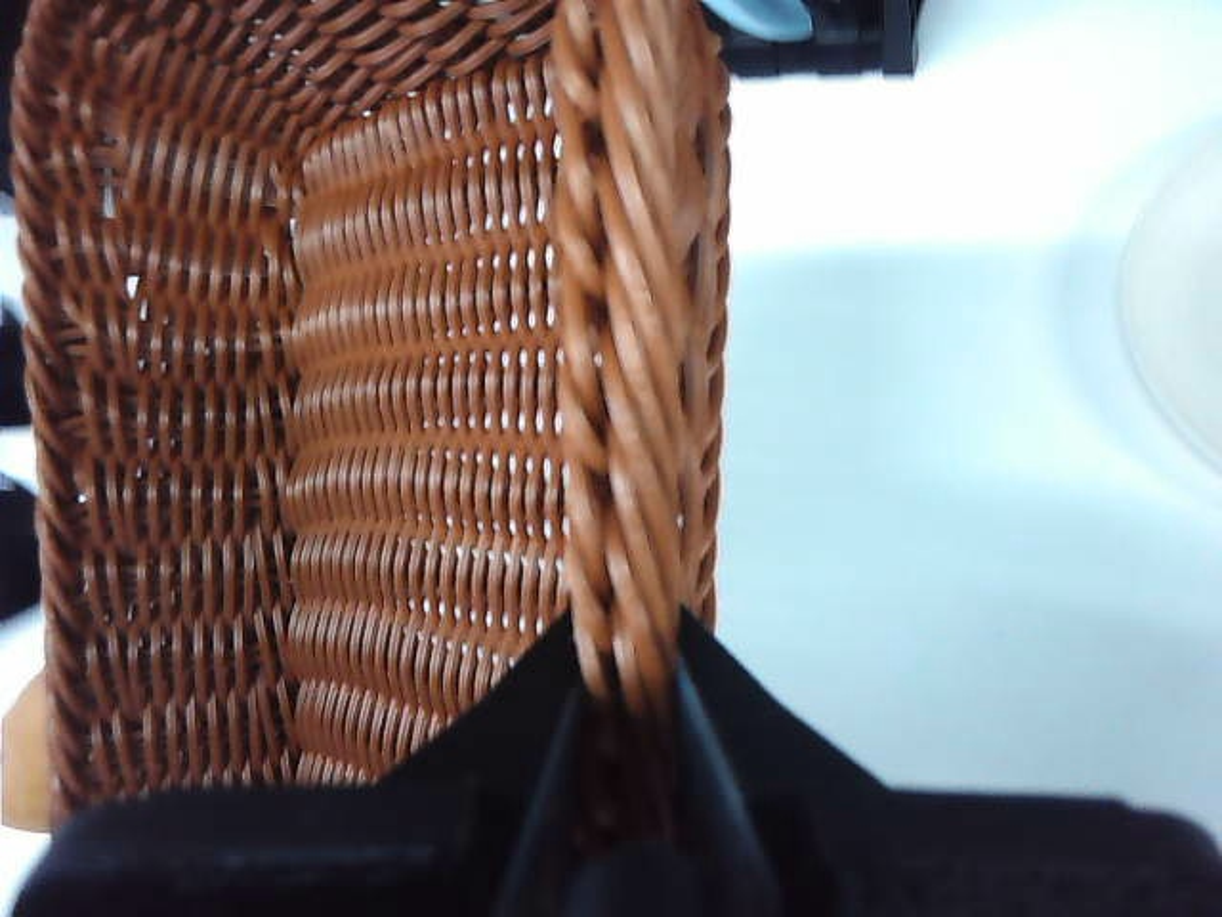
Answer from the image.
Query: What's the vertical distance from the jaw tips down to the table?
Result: Approximately 23.2cm.
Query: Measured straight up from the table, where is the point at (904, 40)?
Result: Approximately 2.0cm.
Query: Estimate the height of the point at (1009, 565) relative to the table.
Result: Approximately 0.0cm.
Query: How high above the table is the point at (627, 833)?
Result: Approximately 24.6cm.
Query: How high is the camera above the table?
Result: Approximately 35.6cm.
